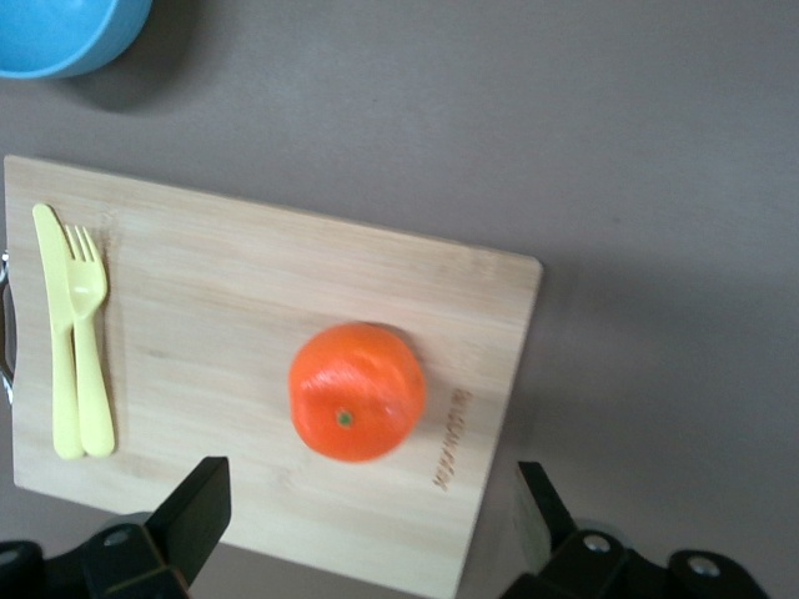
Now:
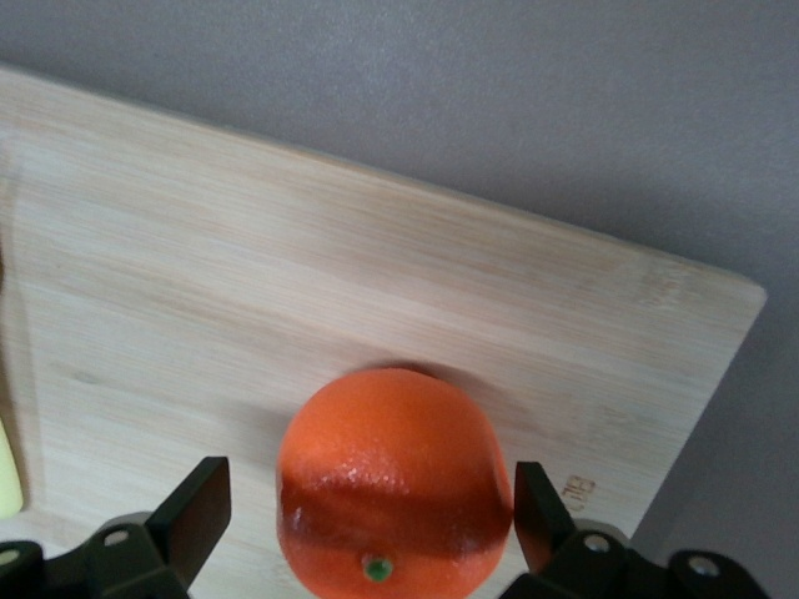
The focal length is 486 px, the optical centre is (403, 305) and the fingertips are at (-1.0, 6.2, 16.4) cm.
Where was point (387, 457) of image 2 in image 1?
[347, 363]
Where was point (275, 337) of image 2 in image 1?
[271, 316]
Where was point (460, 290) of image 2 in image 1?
[373, 278]
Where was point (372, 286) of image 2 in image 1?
[325, 280]
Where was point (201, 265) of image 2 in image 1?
[227, 276]
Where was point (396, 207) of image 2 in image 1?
[334, 234]
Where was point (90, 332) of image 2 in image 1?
[161, 324]
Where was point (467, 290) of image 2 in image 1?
[377, 277]
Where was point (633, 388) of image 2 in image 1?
[480, 328]
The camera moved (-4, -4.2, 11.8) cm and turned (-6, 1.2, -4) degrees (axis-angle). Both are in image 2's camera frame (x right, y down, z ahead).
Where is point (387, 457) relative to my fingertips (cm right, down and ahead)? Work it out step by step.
Match in image 1: (347, 363)
Lens distortion: small
Without the rotation = (347, 363) rotated by (6, -1.2, 4) degrees = (335, 308)
Shift in y = 308 - 457 = -149 px
Pixels from centre = 308 - 305 = 3 px
Depth = (focal length * move down - pixels from centre * move ahead) / shift = (486 * (-4.2) - 3 * 11.8) / (-149) = (-2041.2 - 35.4) / (-149) = -2076.6 / (-149) = 13.9 cm
Right of the camera = (x - centre x) * depth / focal length = (387 - 403) * 13.9 / 486 = -0.5 cm
Down from the camera = (y - centre y) * depth / focal length = (457 - 305) * 13.9 / 486 = 4.3 cm
From the fingertips = (right, down, depth) - fingertips = (-0.5, 4.3, 13.9) - (-1.0, 6.2, 16.4) = (0.5, -1.9, -2.5) cm
Would the fingertips close on that exact spot? no
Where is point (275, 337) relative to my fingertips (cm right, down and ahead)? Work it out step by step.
Match in image 1: (271, 316)
Lens distortion: small
Without the rotation = (271, 316) rotated by (6, -1.2, 4) degrees = (261, 255)
Shift in y = 255 - 337 = -82 px
Pixels from centre = 255 - 305 = -50 px
Depth = (focal length * move down - pixels from centre * move ahead) / shift = (486 * (-4.2) - (-50) * 11.8) / (-82) = (-2041.2 - (-590)) / (-82) = -1451.2 / (-82) = 17.7 cm
Right of the camera = (x - centre x) * depth / focal length = (275 - 403) * 17.7 / 486 = -4.7 cm
Down from the camera = (y - centre y) * depth / focal length = (337 - 305) * 17.7 / 486 = 1.2 cm
From the fingertips = (right, down, depth) - fingertips = (-4.7, 1.2, 17.7) - (-1.0, 6.2, 16.4) = (-3.7, -5.0, 1.3) cm
Would the fingertips close on that exact spot? no
